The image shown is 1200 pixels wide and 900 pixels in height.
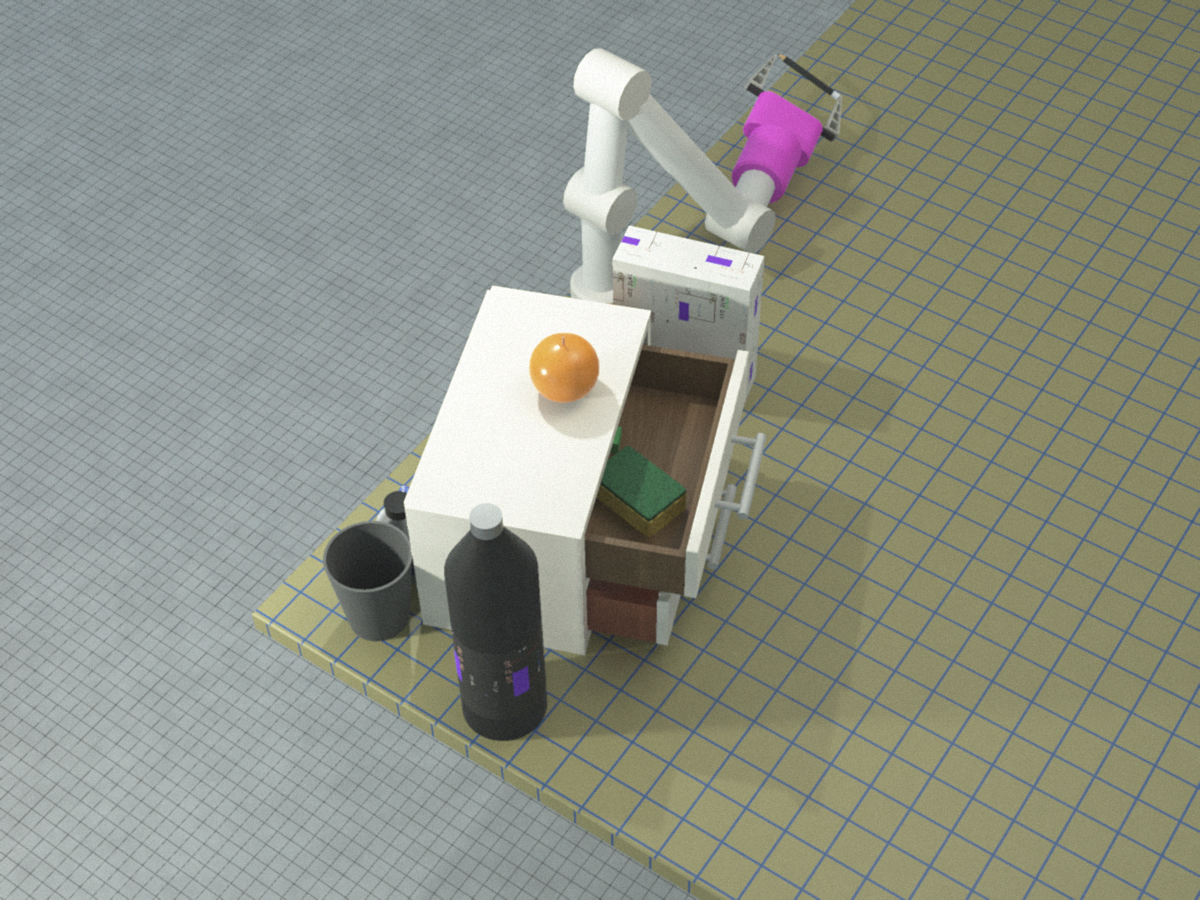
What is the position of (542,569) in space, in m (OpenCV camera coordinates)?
(-0.057, 0.119, 1.779)

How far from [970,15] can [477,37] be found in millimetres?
1567

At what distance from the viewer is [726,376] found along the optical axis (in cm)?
190.4

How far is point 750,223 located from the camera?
2160 millimetres

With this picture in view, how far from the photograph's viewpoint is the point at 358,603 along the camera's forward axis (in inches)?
71.79

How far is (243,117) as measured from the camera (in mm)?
3741

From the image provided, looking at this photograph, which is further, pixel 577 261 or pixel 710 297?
pixel 577 261

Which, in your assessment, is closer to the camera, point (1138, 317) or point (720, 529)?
point (720, 529)

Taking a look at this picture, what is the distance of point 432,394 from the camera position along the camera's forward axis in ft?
10.566

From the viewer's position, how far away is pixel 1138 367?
84.03 inches

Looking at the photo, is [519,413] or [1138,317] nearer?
[519,413]

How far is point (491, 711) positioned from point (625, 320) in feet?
1.464

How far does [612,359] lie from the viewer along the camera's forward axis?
188.2 centimetres

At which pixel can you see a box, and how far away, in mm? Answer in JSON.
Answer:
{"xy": [692, 293], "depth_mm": 1981}

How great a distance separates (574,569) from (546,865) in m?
0.976

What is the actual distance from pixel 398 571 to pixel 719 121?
2042 millimetres

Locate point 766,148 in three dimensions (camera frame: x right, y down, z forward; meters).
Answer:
(0.208, -0.376, 2.227)

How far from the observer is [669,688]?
1.848 meters

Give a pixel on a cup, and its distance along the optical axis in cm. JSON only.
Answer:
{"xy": [367, 568], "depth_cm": 190.2}
